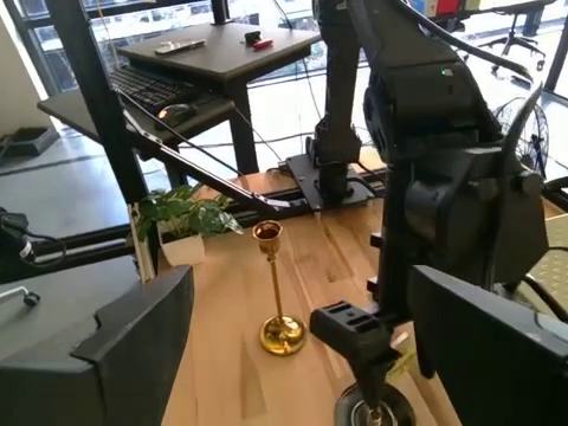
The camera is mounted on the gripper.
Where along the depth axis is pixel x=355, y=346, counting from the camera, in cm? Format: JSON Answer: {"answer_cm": 26.8}
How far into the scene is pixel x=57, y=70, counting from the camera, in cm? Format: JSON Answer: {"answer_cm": 339.8}
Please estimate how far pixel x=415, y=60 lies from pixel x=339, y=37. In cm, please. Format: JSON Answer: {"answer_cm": 23.0}
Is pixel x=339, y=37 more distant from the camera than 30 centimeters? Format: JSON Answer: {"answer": true}
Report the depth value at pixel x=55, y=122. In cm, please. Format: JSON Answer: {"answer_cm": 342.7}
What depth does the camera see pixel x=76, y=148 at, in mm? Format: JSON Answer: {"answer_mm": 3134}
